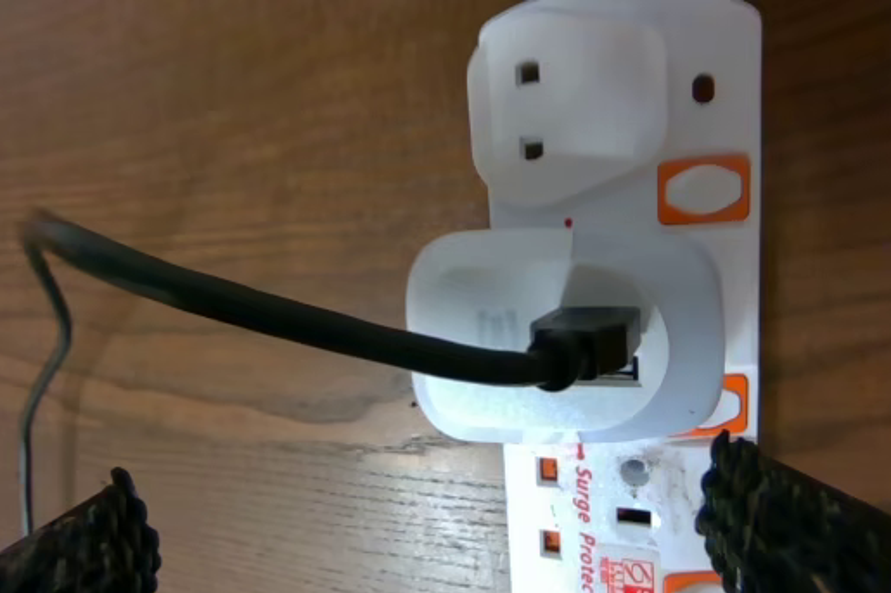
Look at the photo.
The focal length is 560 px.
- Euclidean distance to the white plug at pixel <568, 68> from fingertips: 10.9cm
